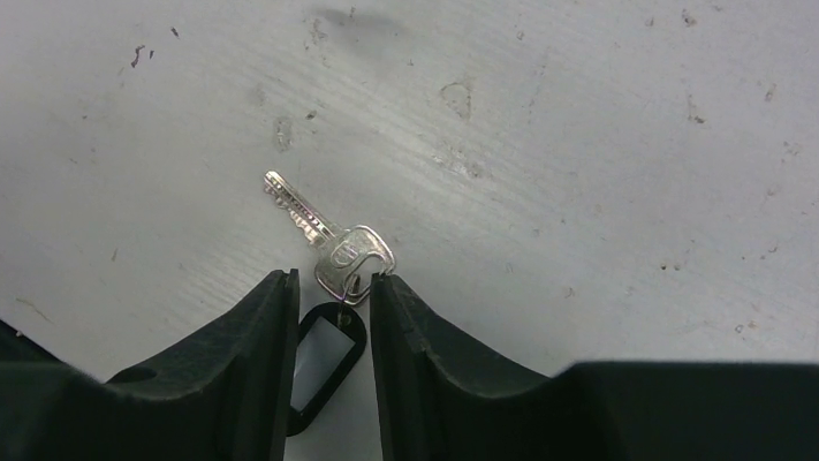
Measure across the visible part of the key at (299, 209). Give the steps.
Physical size ~ 4.5 cm
Opposite edges: (264, 175), (358, 268)
Size in pixels = sqrt((358 - 264)**2 + (268 - 175)**2) = 132 px
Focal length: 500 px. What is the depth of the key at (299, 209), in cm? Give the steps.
Distance from the camera = focal length * physical size / size in pixels = 500 * 4.5 / 132 = 17.0 cm
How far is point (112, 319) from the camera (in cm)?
17.5
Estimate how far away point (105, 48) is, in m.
0.183
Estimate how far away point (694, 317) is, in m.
0.149
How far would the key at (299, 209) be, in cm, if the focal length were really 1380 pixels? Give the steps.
Distance from the camera = focal length * physical size / size in pixels = 1380 * 4.5 / 132 = 47.0 cm
